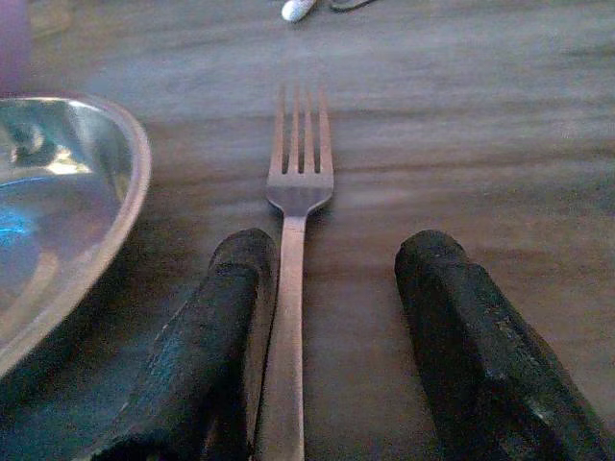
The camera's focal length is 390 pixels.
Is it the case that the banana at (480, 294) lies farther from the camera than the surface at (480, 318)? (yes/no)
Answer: not found
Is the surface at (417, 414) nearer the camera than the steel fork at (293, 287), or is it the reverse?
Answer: the surface at (417, 414)
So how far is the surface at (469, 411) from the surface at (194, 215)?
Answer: 3.8 inches
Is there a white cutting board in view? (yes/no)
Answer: no
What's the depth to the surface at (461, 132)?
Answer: 5.5 inches
